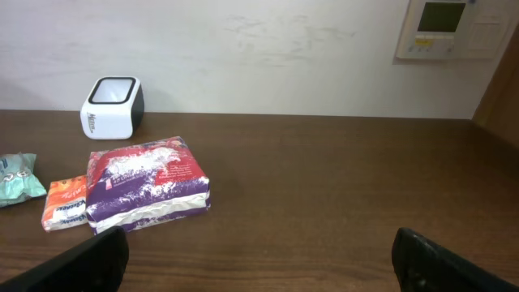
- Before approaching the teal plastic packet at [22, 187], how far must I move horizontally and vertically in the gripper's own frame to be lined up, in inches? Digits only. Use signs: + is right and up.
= [-10.9, -4.0]
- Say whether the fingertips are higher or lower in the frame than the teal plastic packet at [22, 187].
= lower
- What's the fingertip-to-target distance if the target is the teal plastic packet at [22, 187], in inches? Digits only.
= 13.7
